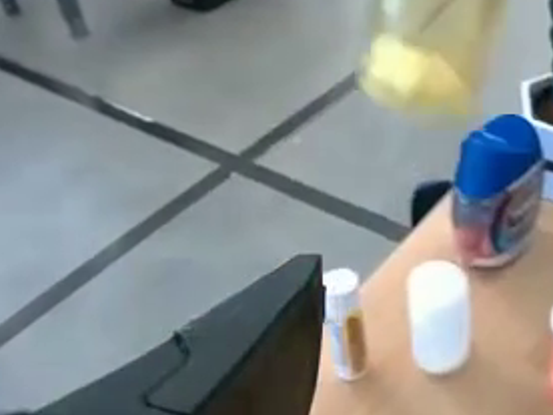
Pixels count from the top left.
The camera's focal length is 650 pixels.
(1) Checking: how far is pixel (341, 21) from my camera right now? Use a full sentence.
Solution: The z-distance from the camera to pixel (341, 21) is 299.7 cm.
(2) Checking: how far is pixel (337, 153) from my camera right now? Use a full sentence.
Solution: The z-distance from the camera to pixel (337, 153) is 220.8 cm.
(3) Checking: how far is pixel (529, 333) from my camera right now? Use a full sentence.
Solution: The z-distance from the camera to pixel (529, 333) is 36.7 cm.
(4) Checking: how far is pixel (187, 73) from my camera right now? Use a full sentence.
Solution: The z-distance from the camera to pixel (187, 73) is 281.2 cm.
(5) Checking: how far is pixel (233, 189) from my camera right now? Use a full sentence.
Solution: The z-distance from the camera to pixel (233, 189) is 215.5 cm.
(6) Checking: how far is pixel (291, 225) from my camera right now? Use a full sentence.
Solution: The z-distance from the camera to pixel (291, 225) is 196.8 cm.
